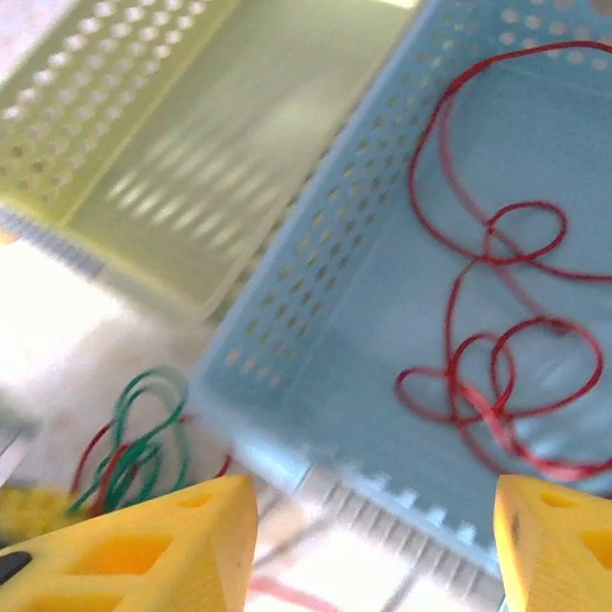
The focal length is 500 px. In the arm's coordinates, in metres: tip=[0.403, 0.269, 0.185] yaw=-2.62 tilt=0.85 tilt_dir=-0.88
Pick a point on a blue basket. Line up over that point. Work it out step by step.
Blue basket: at (334, 320)
Spot straight below the gripper: (423, 506)
Error right in the picture ≈ -0.053 m
Error up in the picture ≈ 0.102 m
Picture right, in the arm's axes = (cos(yaw), sin(yaw)) = (cos(-2.62), sin(-2.62)) = (-0.867, -0.498)
Picture up, in the arm's axes = (-sin(yaw), cos(yaw)) = (0.498, -0.867)
Move = error right × picture right + error up × picture up = -0.053 × (-0.867, -0.498) + 0.102 × (0.498, -0.867) = (0.097, -0.062) m
New position = tip + move = (0.403, 0.269) + (0.097, -0.062) = (0.500, 0.207) m
Distance to move = √(0.097² + (-0.062)²) = 0.115 m
Lined up to begin with (within 0.02 m)? 0.115 ≥ 0.02, so no
